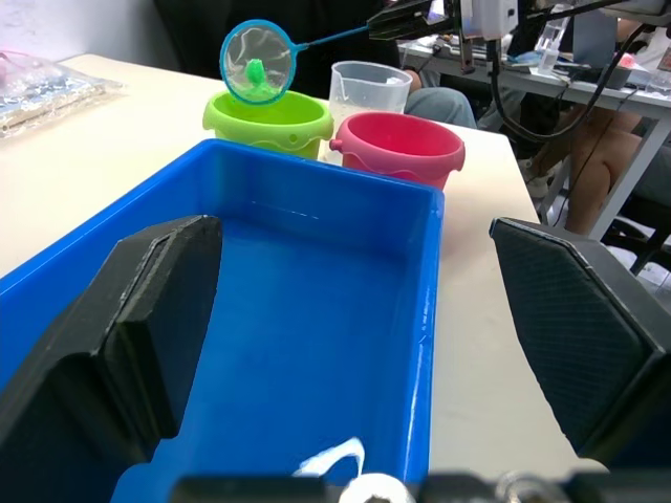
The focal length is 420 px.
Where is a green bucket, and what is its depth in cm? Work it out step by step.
Position in the image: (304, 125)
Edges: (208, 104), (332, 132)
Apparent size = √((332 - 208)² + (132 - 104)²) = 127 px
Actual size ≈ 10.8 cm
Distance = focal length × actual size / apparent size = 420 × 10.8 / 127 = 35.7 cm
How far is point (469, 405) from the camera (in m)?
0.240
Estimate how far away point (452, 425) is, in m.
0.226
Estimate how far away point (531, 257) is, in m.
0.082
